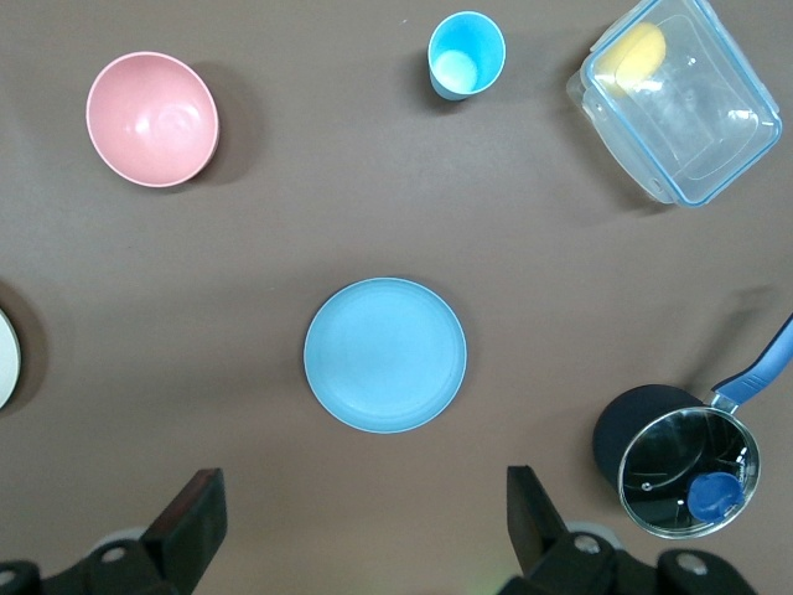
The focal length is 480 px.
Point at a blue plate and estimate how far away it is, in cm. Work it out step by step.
Position in the image: (385, 356)
Opposite edges: (304, 355), (467, 355)
Size in pixels = 467 - 304 = 163 px
Actual size ~ 20.4 cm
Distance from the camera = focal length * actual size / size in pixels = 480 * 20.4 / 163 = 60.1 cm
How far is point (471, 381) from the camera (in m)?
0.620
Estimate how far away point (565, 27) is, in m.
0.542
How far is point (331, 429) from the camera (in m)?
0.627
